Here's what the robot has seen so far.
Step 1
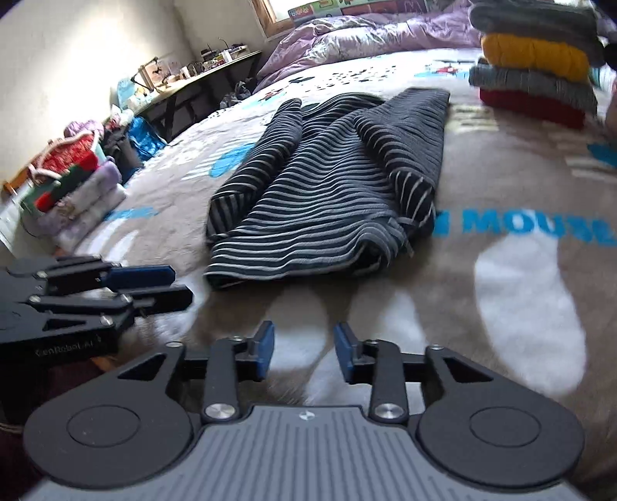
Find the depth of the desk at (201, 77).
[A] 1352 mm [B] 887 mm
A

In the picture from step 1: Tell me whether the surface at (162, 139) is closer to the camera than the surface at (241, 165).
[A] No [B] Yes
A

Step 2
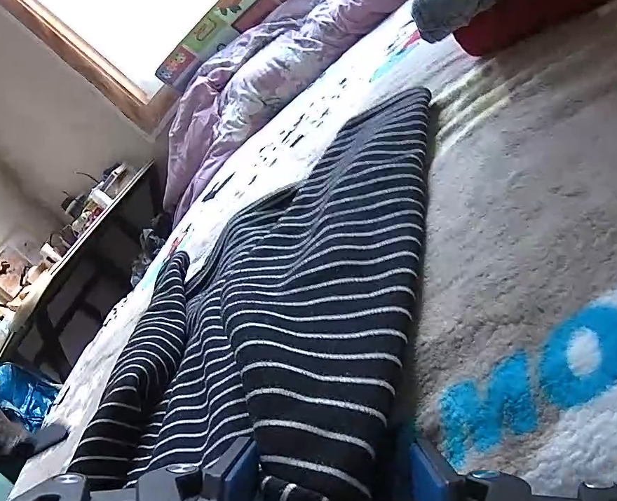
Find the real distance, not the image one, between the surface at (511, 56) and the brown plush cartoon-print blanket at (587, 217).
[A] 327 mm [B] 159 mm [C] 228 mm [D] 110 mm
C

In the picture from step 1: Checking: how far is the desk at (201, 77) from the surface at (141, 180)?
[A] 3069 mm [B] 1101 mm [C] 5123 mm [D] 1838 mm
B

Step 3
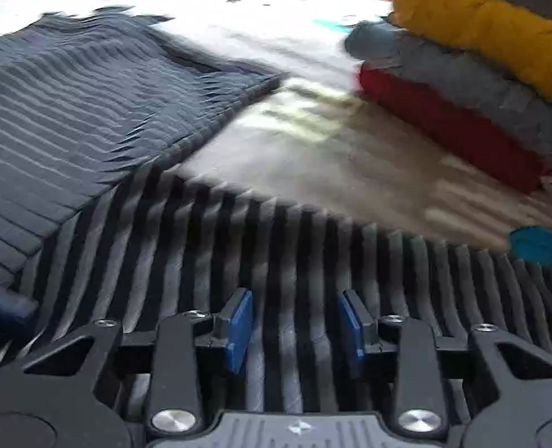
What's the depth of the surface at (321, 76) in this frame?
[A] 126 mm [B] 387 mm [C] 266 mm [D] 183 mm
B

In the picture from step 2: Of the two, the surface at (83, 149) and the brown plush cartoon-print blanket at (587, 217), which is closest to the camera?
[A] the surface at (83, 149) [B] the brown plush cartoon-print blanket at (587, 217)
B

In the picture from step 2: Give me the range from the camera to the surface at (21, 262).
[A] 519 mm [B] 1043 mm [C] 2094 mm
C

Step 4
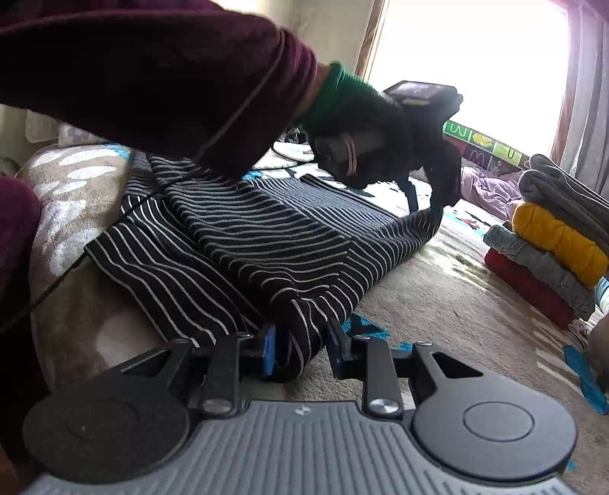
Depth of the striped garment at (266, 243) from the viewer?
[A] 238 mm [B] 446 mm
A

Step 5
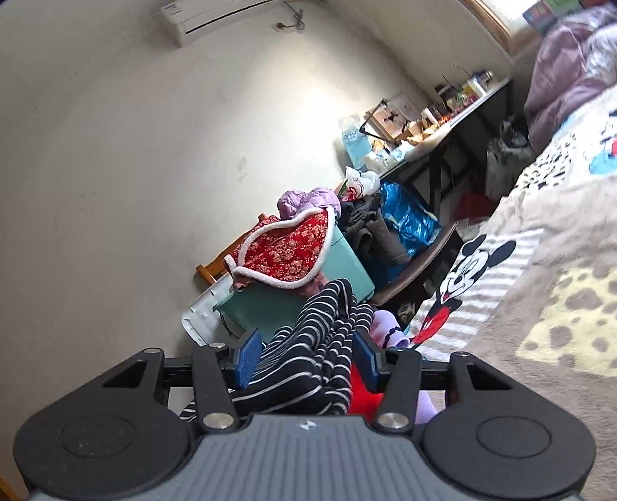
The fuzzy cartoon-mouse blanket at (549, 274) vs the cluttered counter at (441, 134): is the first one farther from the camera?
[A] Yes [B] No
B

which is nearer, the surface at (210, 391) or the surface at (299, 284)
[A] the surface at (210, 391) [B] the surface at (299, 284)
A

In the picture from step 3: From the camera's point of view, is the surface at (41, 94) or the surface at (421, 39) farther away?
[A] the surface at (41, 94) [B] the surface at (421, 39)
B

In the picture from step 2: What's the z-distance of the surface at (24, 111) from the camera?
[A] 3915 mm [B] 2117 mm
B

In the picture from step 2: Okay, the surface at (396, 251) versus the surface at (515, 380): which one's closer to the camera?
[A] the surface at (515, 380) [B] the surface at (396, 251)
A

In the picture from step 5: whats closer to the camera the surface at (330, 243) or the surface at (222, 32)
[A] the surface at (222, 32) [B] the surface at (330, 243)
B

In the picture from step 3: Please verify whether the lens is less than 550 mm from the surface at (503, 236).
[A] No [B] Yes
B

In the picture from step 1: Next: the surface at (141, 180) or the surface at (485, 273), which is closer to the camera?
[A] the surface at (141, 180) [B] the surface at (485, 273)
B

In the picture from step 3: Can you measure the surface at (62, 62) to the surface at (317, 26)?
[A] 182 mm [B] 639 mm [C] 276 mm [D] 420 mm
D

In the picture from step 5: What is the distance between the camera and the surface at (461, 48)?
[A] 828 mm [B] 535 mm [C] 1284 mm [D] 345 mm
C

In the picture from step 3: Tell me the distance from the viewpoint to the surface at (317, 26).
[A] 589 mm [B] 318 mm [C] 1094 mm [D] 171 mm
A

